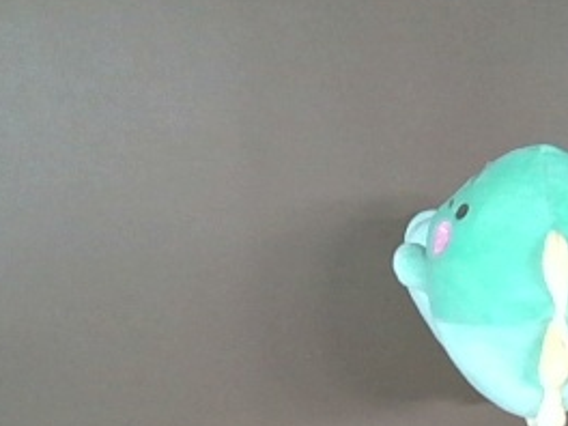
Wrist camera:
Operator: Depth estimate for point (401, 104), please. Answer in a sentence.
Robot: It's about 52.7 centimetres away.
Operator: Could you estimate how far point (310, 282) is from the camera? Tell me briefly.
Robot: 54.1 centimetres or so.
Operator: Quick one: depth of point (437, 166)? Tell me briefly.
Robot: 52.5 centimetres or so.
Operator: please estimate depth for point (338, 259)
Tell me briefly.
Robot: 53.7 centimetres, roughly.
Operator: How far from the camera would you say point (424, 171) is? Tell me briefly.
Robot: Depth: 52.7 centimetres.
